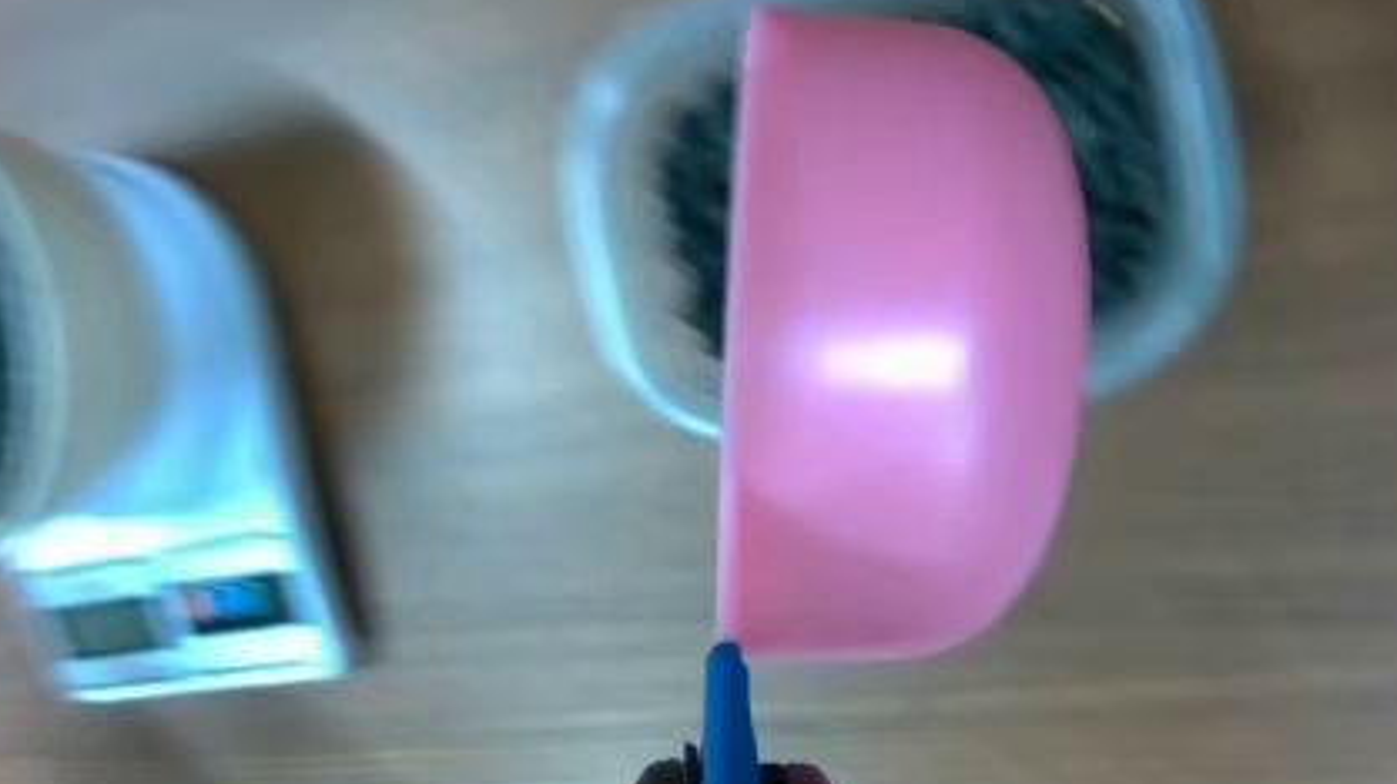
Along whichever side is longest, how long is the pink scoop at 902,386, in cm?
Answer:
about 7.0 centimetres
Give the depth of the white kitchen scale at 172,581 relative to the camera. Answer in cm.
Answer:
about 43.7 centimetres
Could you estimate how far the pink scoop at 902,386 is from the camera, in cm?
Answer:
about 10.5 centimetres
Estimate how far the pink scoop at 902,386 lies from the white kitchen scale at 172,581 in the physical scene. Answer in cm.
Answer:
about 41.8 centimetres
